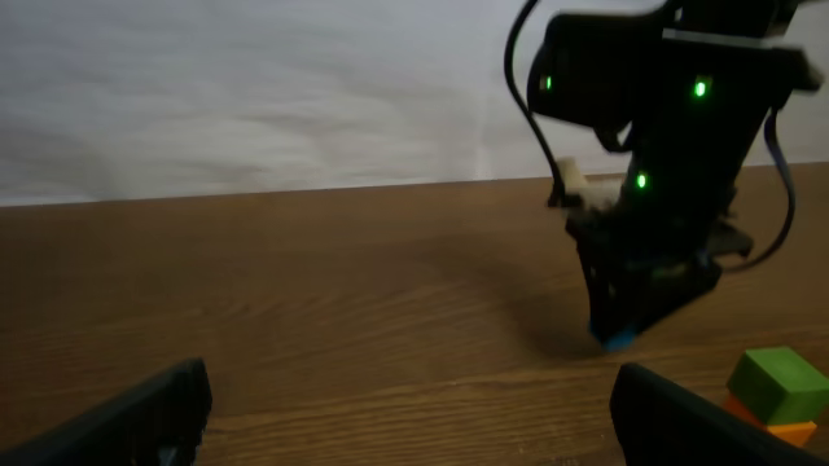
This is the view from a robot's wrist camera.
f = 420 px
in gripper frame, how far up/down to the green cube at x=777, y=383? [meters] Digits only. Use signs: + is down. +0.088
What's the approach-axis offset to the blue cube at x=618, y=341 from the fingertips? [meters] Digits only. 0.195
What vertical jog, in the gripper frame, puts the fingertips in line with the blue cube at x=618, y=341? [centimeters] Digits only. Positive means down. +14.8
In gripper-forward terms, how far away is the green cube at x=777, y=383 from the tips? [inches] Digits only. 3.8
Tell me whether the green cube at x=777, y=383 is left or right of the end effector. right
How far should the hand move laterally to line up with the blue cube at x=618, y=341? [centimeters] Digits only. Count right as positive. +15.5
